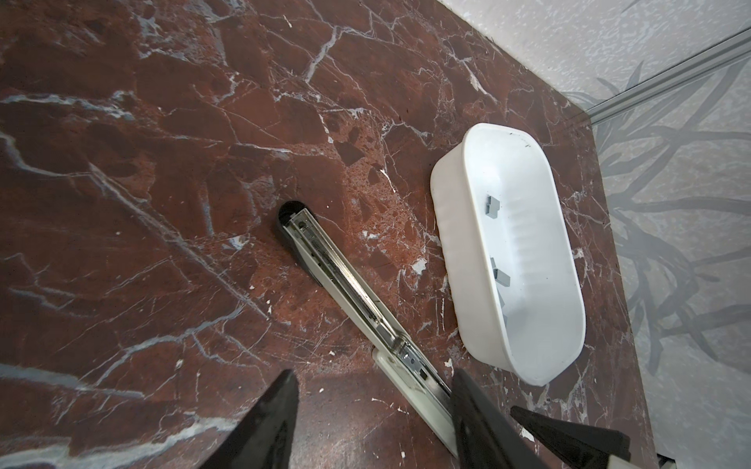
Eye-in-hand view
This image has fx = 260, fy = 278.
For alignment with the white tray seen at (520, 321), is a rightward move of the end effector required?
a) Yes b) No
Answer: a
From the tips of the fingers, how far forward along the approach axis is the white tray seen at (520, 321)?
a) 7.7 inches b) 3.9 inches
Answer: a
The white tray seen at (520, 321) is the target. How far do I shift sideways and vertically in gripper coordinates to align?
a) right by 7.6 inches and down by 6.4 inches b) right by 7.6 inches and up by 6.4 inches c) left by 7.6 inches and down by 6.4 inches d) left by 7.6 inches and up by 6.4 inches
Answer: a
